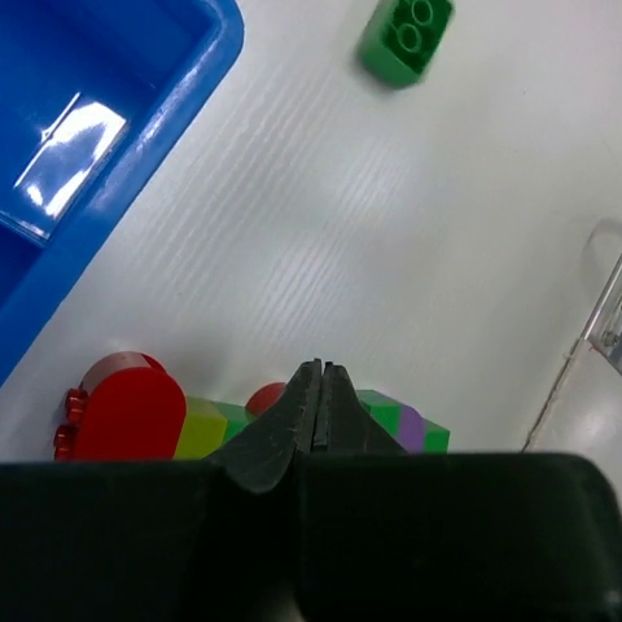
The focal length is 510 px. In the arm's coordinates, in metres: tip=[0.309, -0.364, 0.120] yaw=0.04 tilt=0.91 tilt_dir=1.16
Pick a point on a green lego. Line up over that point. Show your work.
Green lego: at (403, 31)
Where the gripper would land: (221, 334)
Gap right in the picture ~ 0.088 m
Gap up in the picture ~ 0.150 m
Picture right, in the arm's axes = (cos(yaw), sin(yaw)) = (cos(0.04), sin(0.04)) = (0.999, 0.040)
Picture up, in the arm's axes = (-sin(yaw), cos(yaw)) = (-0.040, 0.999)
Move = gap right * picture right + gap up * picture up = 0.088 * (0.999, 0.040) + 0.150 * (-0.040, 0.999) = (0.082, 0.153) m
Target = tip + move = (0.309, -0.364) + (0.082, 0.153) = (0.391, -0.211) m
Length of the move = sqrt(0.082**2 + 0.153**2) = 0.174 m
Lined up to begin with (within 0.02 m)? 0.174 >= 0.02, so no
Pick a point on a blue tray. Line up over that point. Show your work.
Blue tray: at (61, 100)
Where the gripper would land: (221, 334)
Gap right in the picture ~ -0.064 m
Gap up in the picture ~ 0.097 m
Picture right, in the arm's axes = (cos(yaw), sin(yaw)) = (cos(0.04), sin(0.04)) = (0.999, 0.040)
Picture up, in the arm's axes = (-sin(yaw), cos(yaw)) = (-0.040, 0.999)
Move = gap right * picture right + gap up * picture up = -0.064 * (0.999, 0.040) + 0.097 * (-0.040, 0.999) = (-0.068, 0.094) m
Target = tip + move = (0.309, -0.364) + (-0.068, 0.094) = (0.241, -0.270) m
Length of the move = sqrt((-0.068)**2 + 0.094**2) = 0.116 m
Lined up to begin with (within 0.02 m)? 0.116 >= 0.02, so no
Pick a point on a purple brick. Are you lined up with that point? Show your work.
Purple brick: at (412, 426)
Where the gripper would land: (221, 334)
Gap right in the picture ~ 0.096 m
Gap up in the picture ~ -0.055 m
Picture right, in the arm's axes = (cos(yaw), sin(yaw)) = (cos(0.04), sin(0.04)) = (0.999, 0.040)
Picture up, in the arm's axes = (-sin(yaw), cos(yaw)) = (-0.040, 0.999)
Move = gap right * picture right + gap up * picture up = 0.096 * (0.999, 0.040) + (-0.055) * (-0.040, 0.999) = (0.098, -0.051) m
Target = tip + move = (0.309, -0.364) + (0.098, -0.051) = (0.407, -0.415) m
Length of the move = sqrt(0.098**2 + (-0.051)**2) = 0.110 m
Lined up (within 0.02 m)? 0.110 >= 0.02, so no
